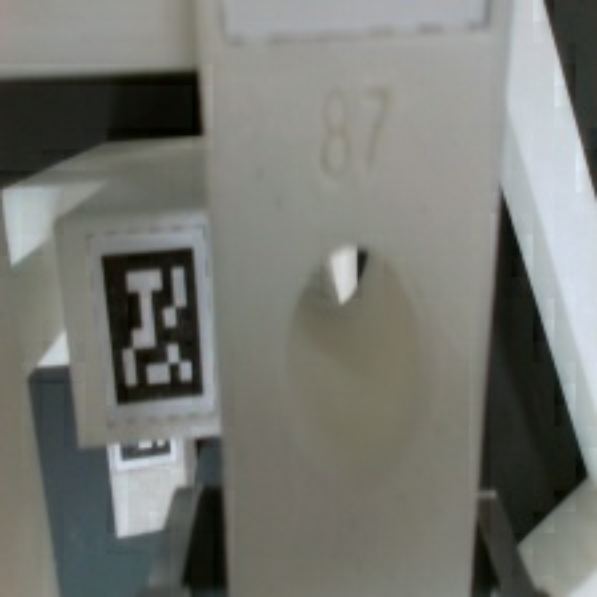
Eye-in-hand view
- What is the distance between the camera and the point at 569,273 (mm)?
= 171
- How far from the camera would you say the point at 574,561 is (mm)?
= 203
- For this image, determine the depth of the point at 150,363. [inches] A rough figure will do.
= 4
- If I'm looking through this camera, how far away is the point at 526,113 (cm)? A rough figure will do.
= 16
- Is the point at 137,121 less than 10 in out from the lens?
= yes
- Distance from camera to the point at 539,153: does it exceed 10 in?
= no
